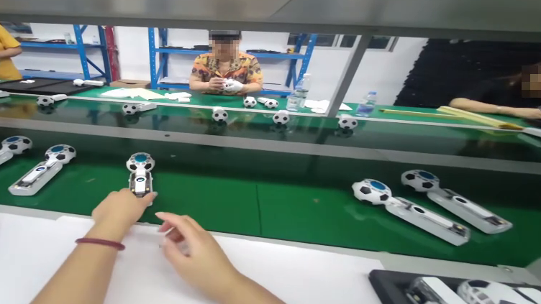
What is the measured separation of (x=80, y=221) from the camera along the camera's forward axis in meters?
0.351

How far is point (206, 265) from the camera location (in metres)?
0.293

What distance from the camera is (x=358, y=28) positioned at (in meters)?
0.913

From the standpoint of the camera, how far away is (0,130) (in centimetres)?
116.4

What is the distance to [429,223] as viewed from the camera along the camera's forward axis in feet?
1.781

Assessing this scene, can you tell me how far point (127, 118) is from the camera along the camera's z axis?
2.777ft

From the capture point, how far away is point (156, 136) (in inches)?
27.54

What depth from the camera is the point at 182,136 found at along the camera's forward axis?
0.746 metres

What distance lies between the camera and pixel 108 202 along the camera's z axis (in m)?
0.331
